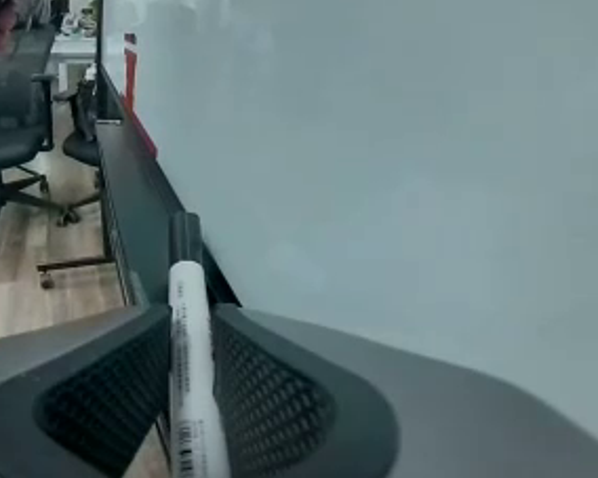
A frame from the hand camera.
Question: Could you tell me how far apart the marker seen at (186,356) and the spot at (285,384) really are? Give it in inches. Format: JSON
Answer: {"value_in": 1.7}

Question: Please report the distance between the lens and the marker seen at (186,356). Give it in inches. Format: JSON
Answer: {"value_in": 4.4}

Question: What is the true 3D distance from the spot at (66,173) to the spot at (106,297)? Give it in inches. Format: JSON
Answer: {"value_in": 38.1}

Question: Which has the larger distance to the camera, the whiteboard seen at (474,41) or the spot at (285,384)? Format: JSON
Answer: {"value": "spot at (285,384)"}

